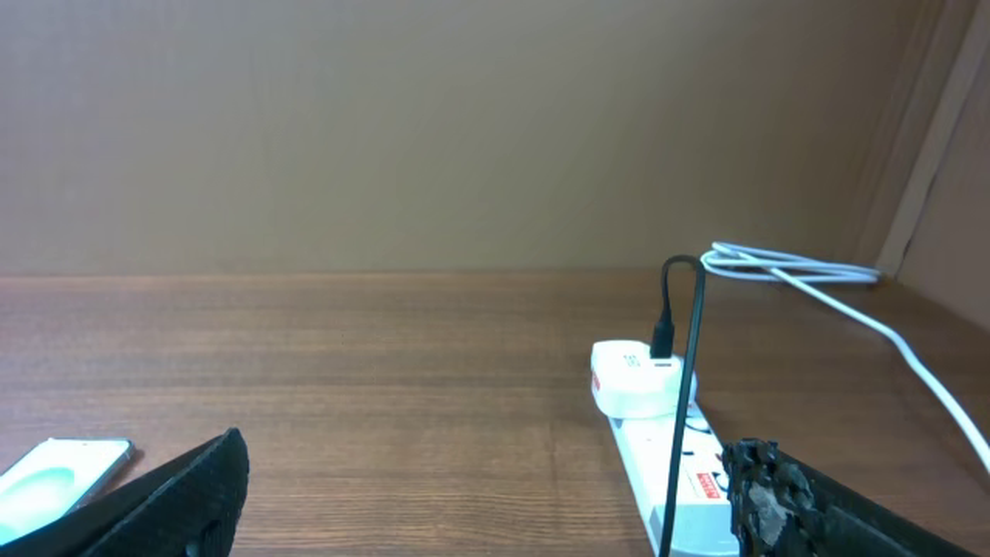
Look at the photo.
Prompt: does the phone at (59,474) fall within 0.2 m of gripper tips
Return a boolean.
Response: False

